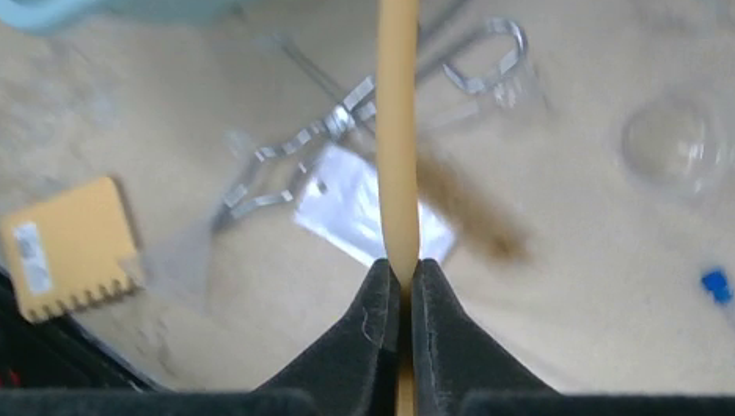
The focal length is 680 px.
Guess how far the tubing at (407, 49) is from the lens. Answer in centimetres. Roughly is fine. approx. 12 centimetres
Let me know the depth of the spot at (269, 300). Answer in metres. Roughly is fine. approx. 0.46 metres
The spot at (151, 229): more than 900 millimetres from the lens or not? no
